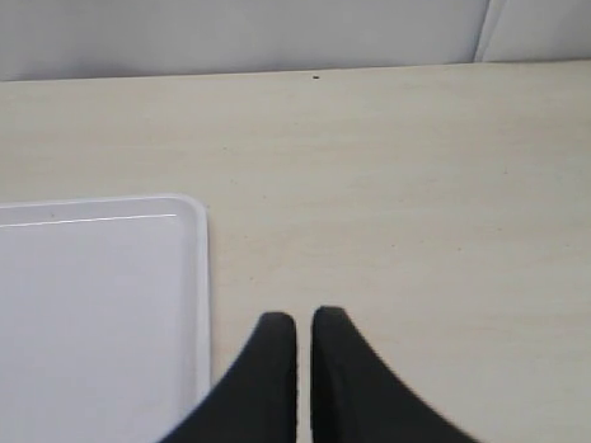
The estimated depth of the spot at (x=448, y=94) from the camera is sixty-seven centimetres.
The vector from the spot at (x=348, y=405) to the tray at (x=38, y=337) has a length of thirty-four centimetres.
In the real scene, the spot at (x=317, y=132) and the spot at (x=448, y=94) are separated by seventeen centimetres, point to point.
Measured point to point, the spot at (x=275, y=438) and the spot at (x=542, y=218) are forty-six centimetres apart.
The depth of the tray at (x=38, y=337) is thirty-eight centimetres.
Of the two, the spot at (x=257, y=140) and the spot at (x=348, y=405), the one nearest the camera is the spot at (x=348, y=405).
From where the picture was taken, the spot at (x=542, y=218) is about forty-nine centimetres away.
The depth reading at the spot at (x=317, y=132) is fifty-nine centimetres.
